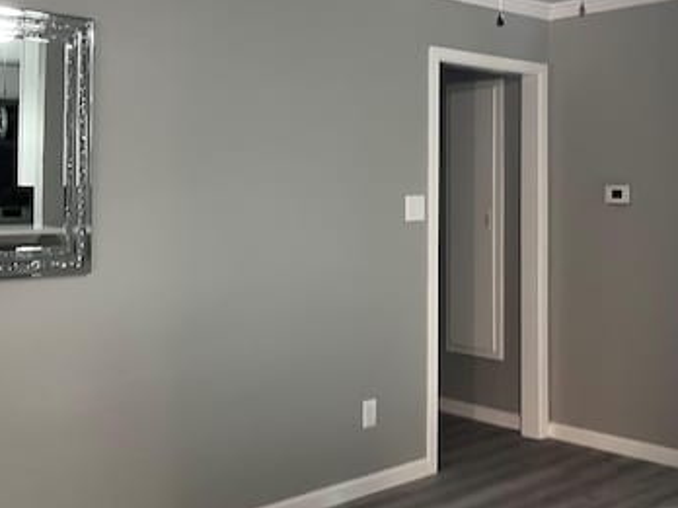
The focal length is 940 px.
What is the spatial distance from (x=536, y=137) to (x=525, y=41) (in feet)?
1.73

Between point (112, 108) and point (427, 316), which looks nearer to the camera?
point (112, 108)

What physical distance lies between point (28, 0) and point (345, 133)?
145cm

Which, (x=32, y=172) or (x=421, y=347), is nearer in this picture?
(x=32, y=172)

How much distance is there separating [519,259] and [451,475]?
4.34ft

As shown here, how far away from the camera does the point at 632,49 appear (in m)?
4.67

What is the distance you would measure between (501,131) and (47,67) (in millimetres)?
2776

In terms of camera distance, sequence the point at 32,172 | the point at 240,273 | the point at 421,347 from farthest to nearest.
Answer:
the point at 421,347, the point at 240,273, the point at 32,172

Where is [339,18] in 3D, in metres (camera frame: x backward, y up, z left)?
(-4.09, 1.04, 0.00)

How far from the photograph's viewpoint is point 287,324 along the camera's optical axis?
400 cm

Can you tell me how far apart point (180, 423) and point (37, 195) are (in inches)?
40.6

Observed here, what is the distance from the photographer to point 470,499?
14.0ft

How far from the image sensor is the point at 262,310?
3910 mm

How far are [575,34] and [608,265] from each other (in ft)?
4.17

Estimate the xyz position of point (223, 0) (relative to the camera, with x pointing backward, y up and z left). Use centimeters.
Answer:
(-371, 100, 46)

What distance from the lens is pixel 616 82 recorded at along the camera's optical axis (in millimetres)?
4761

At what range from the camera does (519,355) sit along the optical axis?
5335 millimetres

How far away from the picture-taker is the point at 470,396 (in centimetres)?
568

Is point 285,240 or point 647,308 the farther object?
point 647,308

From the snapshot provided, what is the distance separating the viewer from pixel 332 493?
421 cm

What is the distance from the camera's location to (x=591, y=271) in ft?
16.2

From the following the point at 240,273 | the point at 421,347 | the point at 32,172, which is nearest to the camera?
the point at 32,172

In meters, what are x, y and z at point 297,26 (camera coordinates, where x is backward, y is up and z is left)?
(-3.95, 0.97, 0.18)
